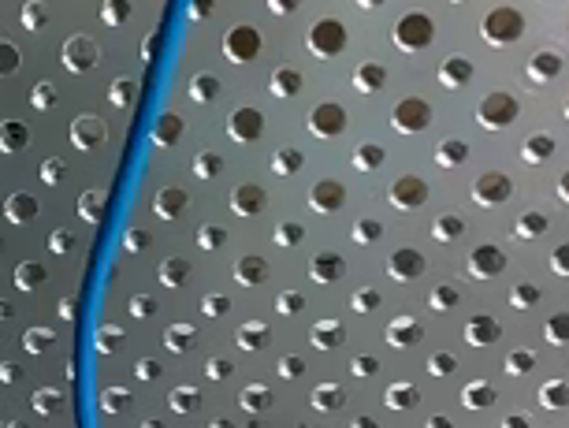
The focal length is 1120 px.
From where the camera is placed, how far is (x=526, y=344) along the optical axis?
310mm

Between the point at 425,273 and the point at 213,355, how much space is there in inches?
2.40

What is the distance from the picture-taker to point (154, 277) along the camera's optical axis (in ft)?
0.988

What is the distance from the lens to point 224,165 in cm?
29.0

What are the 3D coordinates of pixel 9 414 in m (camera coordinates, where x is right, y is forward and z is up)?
(-0.080, 0.317, -0.058)

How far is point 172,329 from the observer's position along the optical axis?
0.312 meters

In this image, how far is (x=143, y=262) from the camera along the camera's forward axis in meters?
0.299

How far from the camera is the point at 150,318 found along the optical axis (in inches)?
12.04

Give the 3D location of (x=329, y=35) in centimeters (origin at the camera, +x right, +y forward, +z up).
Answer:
(1.0, 28.4, 4.3)

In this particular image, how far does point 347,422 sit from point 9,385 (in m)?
0.097

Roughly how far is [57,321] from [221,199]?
5.9cm

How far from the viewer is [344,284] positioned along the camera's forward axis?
0.994 feet

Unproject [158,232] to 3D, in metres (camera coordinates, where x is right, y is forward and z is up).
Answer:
(-0.033, 0.296, -0.005)

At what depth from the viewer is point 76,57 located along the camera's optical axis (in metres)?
0.282

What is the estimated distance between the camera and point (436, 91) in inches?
11.19

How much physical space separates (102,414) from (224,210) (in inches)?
2.91

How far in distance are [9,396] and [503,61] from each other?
16.0 centimetres

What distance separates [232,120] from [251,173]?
1.4 centimetres
